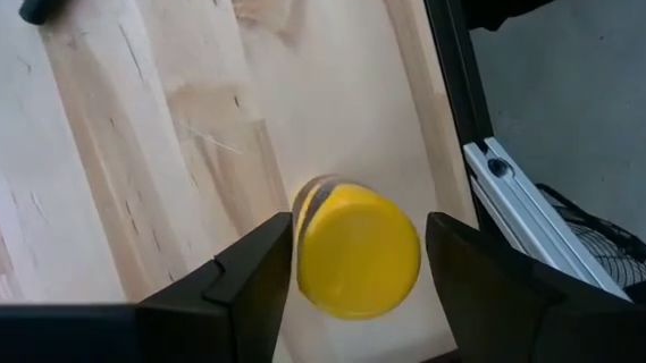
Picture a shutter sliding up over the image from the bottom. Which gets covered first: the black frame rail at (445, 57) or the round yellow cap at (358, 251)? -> The round yellow cap
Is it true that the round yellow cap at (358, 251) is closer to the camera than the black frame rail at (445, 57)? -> Yes
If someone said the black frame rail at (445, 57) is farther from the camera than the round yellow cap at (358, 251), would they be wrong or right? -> Right
